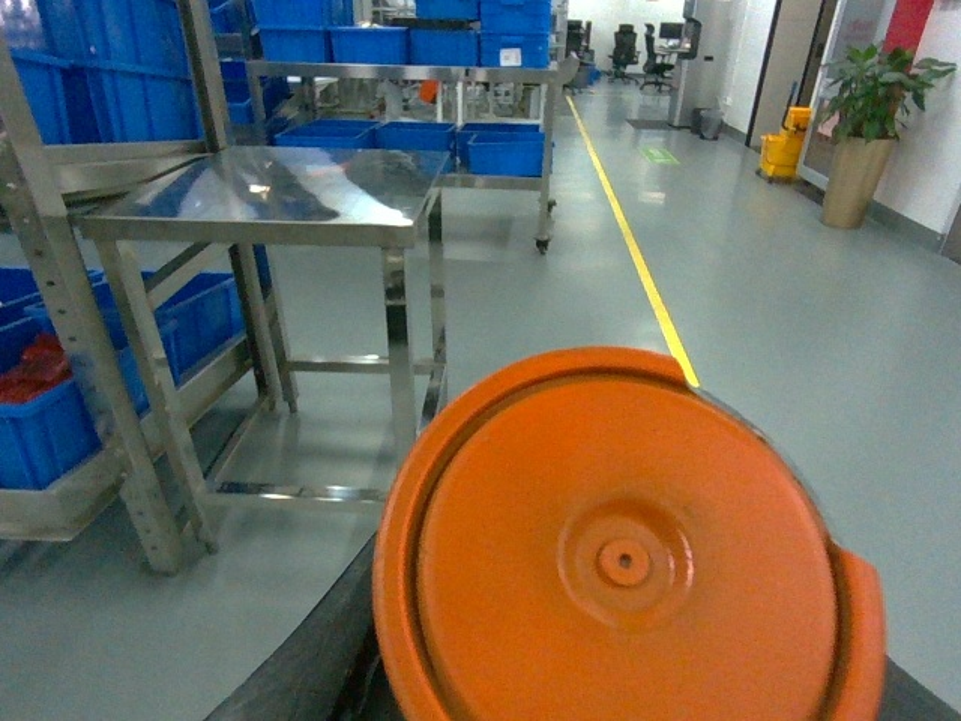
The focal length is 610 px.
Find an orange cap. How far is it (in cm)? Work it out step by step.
Pixel: (602, 552)
Endpoints: (380, 534), (828, 534)
Size in pixels = 828 − 380 = 448 px
True size ≈ 5.2 cm
Depth = focal length × true size / size in pixels = 610 × 5.2 / 448 = 7.1 cm
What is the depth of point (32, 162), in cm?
86.1
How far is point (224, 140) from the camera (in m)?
1.428
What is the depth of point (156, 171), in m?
1.193
